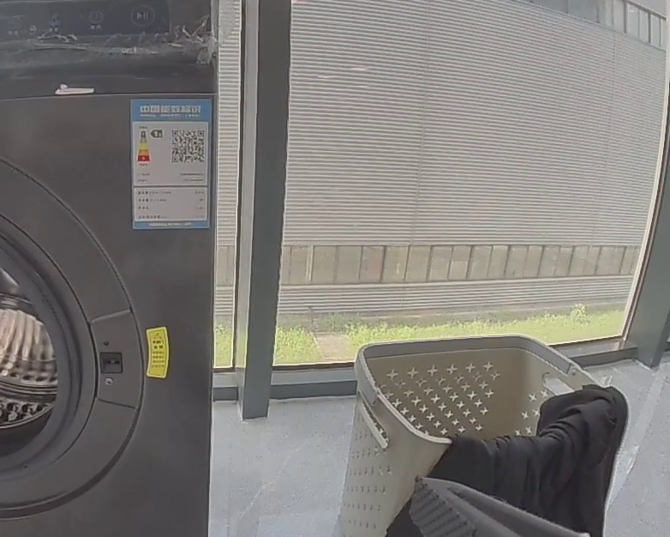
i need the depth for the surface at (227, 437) I'd say 98.7 cm.
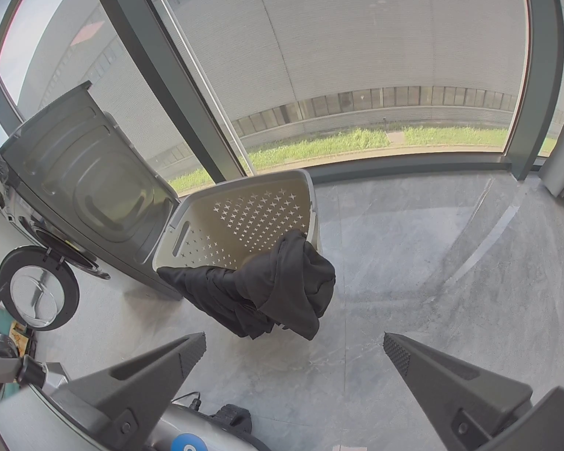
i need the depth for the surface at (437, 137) I'd say 65.0 cm.
